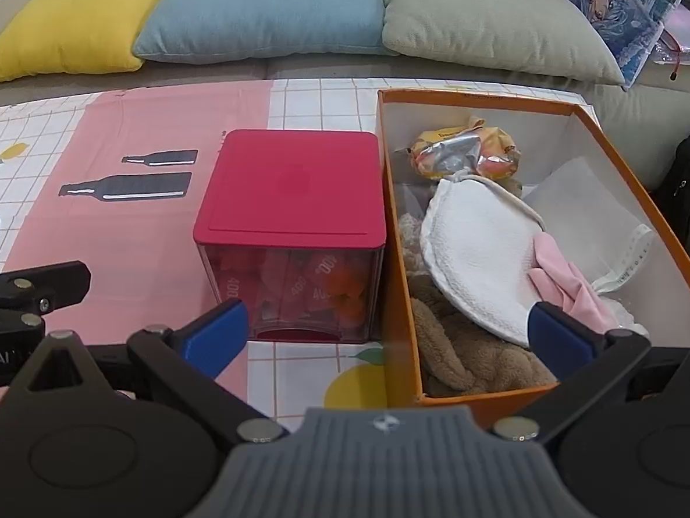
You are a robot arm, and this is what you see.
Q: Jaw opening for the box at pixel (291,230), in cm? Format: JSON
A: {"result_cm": 11.6}
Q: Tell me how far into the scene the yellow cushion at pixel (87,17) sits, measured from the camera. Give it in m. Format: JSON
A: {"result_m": 0.577}
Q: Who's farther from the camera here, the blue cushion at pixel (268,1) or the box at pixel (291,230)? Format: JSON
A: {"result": "blue cushion"}
